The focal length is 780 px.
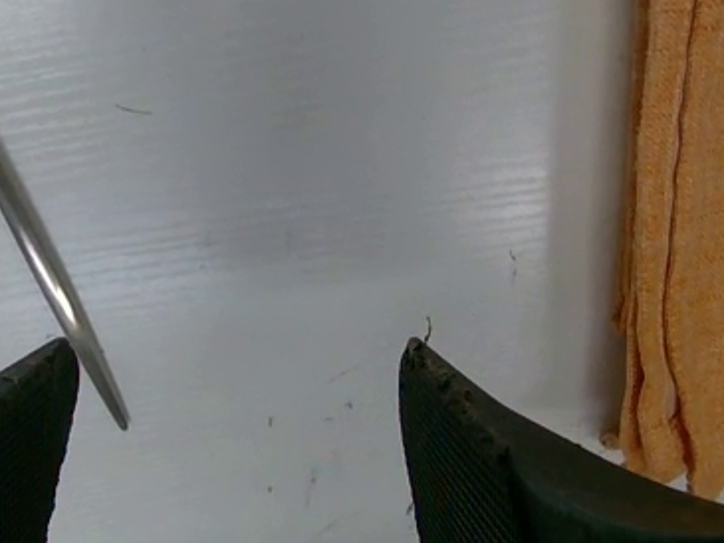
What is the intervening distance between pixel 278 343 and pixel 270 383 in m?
0.018

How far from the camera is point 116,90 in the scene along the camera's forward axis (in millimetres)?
238

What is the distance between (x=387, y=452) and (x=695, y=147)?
163 mm

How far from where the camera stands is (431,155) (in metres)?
0.272

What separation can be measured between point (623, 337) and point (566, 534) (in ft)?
0.883

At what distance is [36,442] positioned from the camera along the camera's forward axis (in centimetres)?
11.9

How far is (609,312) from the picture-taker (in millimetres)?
318

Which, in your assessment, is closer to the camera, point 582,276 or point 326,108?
point 326,108

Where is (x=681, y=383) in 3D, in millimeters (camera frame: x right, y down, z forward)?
(117, 41, 305)

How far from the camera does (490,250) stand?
0.965ft

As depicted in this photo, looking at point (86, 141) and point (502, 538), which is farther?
point (86, 141)

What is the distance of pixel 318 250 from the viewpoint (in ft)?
0.914

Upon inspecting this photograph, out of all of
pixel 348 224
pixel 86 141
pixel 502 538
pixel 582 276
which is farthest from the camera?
pixel 582 276

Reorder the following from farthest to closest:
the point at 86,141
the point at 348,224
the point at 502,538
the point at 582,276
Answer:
the point at 582,276 → the point at 348,224 → the point at 86,141 → the point at 502,538

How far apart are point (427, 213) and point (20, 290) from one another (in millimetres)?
146

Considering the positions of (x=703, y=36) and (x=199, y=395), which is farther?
(x=199, y=395)

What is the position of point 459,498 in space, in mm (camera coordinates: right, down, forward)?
(13, 30, 105)

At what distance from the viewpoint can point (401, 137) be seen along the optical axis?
26.7cm

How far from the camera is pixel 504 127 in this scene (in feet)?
0.897

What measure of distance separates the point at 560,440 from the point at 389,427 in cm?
22.6

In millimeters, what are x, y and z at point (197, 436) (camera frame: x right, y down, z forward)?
(-65, 65, 303)

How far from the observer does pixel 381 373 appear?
30.9 centimetres

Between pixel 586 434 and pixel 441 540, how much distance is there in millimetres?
244
